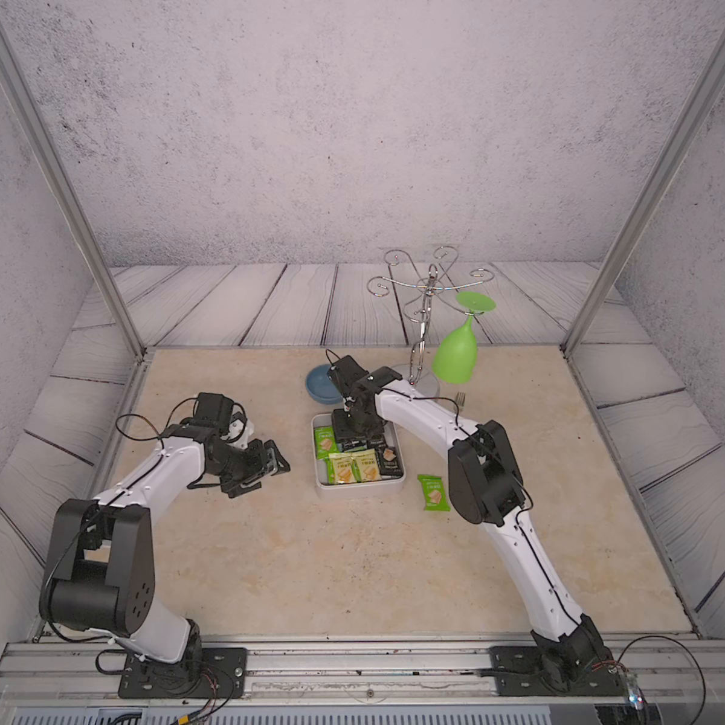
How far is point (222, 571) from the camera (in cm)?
86.0
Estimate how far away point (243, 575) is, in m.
0.86
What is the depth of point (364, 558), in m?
0.87
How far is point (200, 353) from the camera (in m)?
1.25
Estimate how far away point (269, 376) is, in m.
1.19
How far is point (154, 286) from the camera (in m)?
1.12
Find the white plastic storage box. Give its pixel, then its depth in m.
(393, 487), 0.955 m
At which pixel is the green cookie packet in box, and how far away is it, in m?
(325, 438), 1.012 m
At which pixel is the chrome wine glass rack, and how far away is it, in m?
(426, 287), 0.905 m
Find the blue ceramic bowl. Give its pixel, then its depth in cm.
(321, 385), 113.6 cm
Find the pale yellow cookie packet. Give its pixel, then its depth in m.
(365, 463), 0.971 m
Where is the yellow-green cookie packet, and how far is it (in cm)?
(344, 472), 95.9 cm
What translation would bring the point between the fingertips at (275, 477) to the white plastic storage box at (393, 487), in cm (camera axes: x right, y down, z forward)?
23.9, 3.4, 6.1
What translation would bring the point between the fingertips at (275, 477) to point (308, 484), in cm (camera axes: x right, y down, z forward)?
6.0, 3.2, 7.9
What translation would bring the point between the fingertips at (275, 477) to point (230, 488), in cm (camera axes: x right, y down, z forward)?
-7.1, 0.2, -8.1
